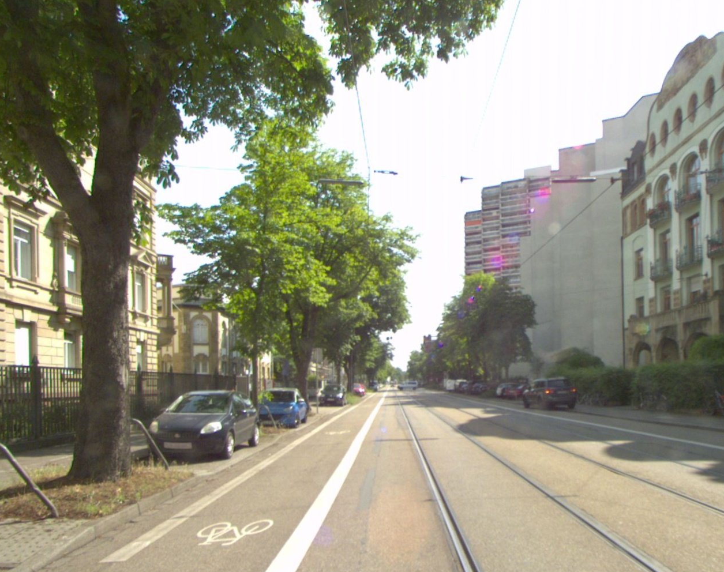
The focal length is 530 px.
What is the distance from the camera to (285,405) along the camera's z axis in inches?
756

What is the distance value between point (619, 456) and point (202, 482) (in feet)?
26.9

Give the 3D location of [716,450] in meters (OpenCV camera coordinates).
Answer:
(8.09, 3.66, 10.69)

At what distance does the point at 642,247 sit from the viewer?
3630cm

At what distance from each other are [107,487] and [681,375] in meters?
20.3

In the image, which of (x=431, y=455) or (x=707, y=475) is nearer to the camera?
(x=707, y=475)

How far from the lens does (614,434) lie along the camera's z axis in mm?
14129

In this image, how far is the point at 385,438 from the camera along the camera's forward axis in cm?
1484

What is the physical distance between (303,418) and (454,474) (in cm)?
1256

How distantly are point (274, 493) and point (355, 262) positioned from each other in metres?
16.6

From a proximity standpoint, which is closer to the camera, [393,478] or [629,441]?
[393,478]

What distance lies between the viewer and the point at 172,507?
25.1ft

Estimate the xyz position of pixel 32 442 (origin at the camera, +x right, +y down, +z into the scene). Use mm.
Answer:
(-7652, 3744, 12726)

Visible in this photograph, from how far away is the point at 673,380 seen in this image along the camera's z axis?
786 inches

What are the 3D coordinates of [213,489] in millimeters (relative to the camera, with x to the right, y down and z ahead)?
(-2492, 3459, 8717)

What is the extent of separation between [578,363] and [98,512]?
34130 mm

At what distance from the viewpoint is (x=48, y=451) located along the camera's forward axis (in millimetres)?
12924

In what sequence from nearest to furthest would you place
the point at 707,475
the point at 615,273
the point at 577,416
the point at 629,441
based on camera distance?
1. the point at 707,475
2. the point at 629,441
3. the point at 577,416
4. the point at 615,273

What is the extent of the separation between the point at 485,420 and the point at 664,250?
2070cm

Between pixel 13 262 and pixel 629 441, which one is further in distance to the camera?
pixel 13 262

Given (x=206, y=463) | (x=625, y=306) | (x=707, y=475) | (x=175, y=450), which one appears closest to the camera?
(x=707, y=475)

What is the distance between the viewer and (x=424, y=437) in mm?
14738

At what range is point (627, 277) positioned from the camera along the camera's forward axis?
3820 cm
